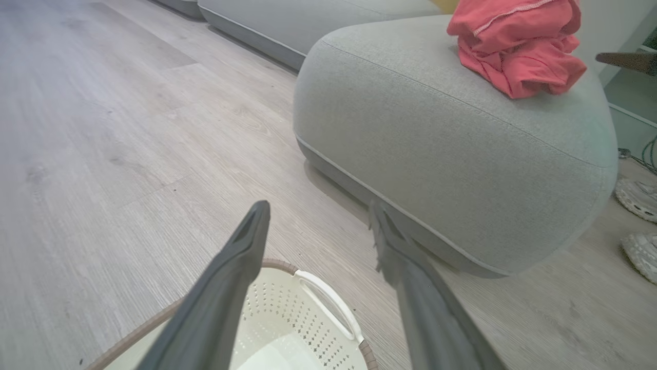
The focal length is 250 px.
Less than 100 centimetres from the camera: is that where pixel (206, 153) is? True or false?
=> true
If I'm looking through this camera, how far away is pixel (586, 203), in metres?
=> 0.325
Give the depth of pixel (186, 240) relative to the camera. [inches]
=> 20.4
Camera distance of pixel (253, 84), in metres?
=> 1.059
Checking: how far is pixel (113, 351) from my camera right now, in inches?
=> 9.8
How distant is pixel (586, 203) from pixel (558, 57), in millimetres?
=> 216
